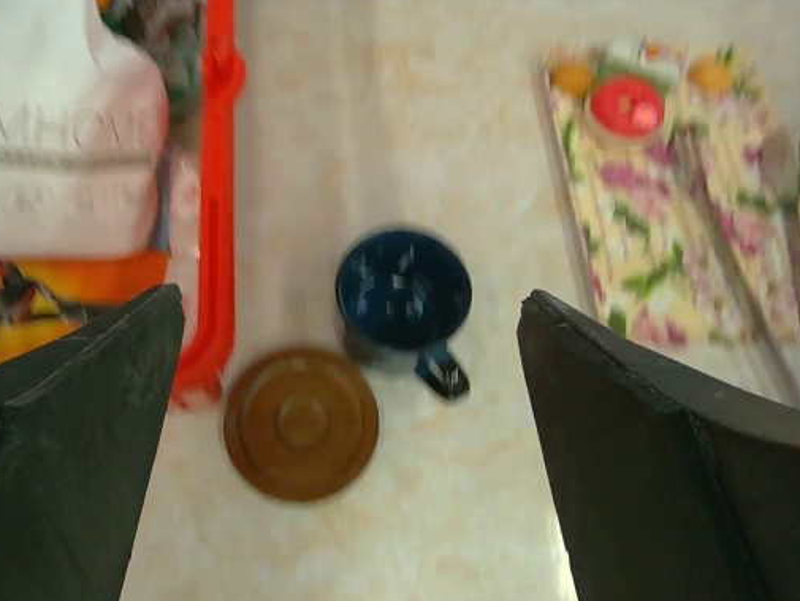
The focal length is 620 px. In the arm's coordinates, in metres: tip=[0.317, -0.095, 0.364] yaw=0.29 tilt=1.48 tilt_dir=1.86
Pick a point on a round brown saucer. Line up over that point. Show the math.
Round brown saucer: pixel (300, 411)
Spot straight below the gripper: (318, 533)
Offset right in the picture ≈ -0.016 m
Offset up in the picture ≈ 0.082 m
Picture right, in the arm's axes = (cos(yaw), sin(yaw)) = (cos(0.29), sin(0.29)) = (0.958, 0.286)
Picture up, in the arm's axes = (-sin(yaw), cos(yaw)) = (-0.286, 0.958)
Move = offset right × picture right + offset up × picture up = -0.016 × (0.958, 0.286) + 0.082 × (-0.286, 0.958) = (-0.039, 0.074) m
Target = tip + move = (0.317, -0.095) + (-0.039, 0.074) = (0.278, -0.021) m
Length of the move = √((-0.039)² + 0.074²) = 0.084 m
Lined up before the move (within 0.02 m)? 0.084 ≥ 0.02, so no
